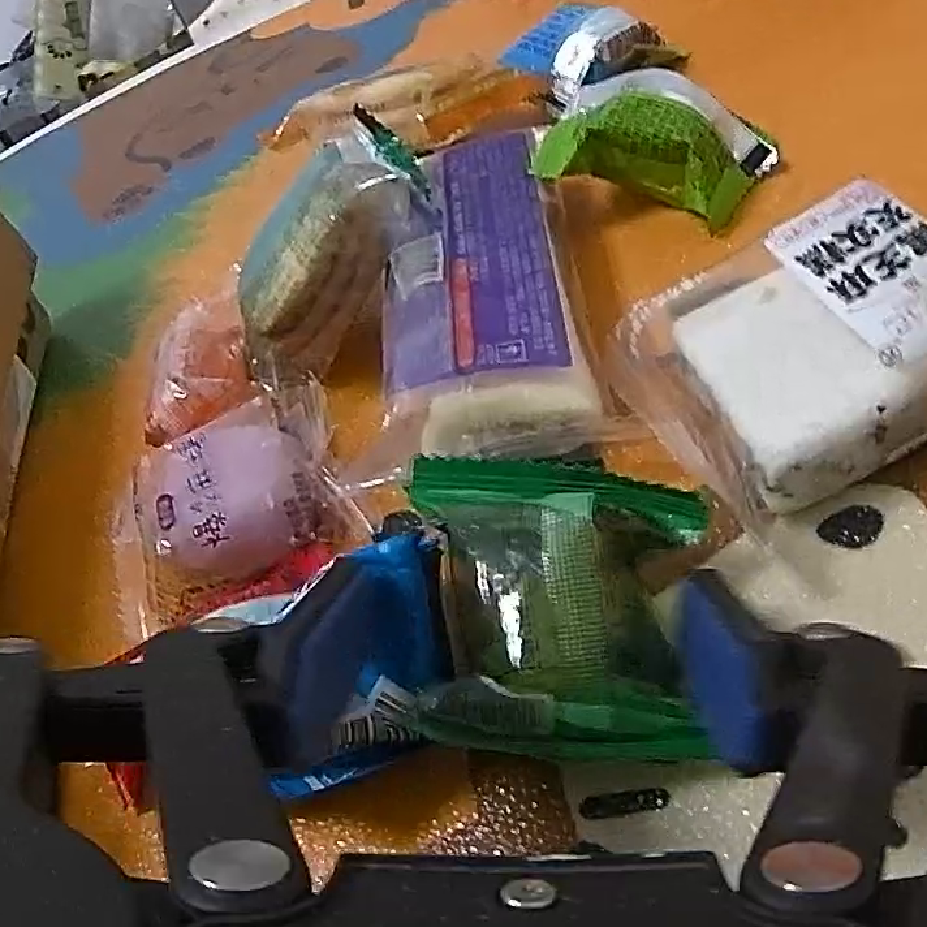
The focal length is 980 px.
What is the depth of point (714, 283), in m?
0.198
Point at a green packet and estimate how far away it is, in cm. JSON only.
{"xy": [655, 132], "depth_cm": 24.5}
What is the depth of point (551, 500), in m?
0.149
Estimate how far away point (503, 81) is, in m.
0.295
